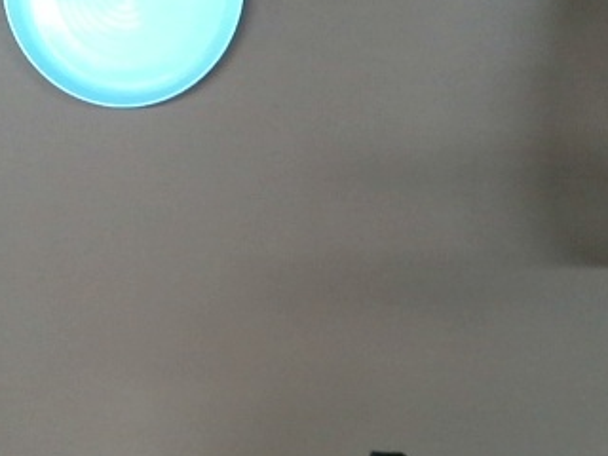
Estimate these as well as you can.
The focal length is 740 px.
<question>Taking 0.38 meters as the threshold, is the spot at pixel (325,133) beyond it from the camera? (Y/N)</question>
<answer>Y</answer>
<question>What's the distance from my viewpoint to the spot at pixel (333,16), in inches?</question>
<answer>22.8 inches</answer>
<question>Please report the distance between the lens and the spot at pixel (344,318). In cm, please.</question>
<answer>63.1 centimeters</answer>
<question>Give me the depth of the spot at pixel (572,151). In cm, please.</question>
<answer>62.2 centimeters</answer>
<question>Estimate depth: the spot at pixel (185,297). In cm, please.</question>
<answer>61.3 centimeters</answer>
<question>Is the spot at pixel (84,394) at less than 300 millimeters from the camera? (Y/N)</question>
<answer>N</answer>
